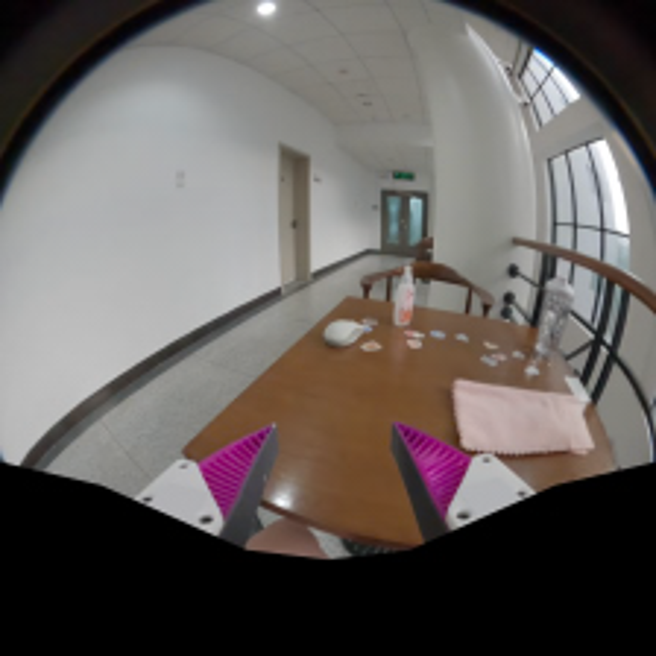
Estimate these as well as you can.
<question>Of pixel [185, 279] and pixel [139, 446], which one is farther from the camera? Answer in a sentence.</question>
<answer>When pixel [139, 446] and pixel [185, 279] are compared by camera distance, the farther is pixel [185, 279].</answer>
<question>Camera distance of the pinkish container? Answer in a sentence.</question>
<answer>The pinkish container lies at roughly 0.61 m from the camera.</answer>
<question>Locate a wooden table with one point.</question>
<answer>[352, 411]</answer>
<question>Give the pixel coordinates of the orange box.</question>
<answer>I can't answer that: there isn't an orange box in the photo.</answer>
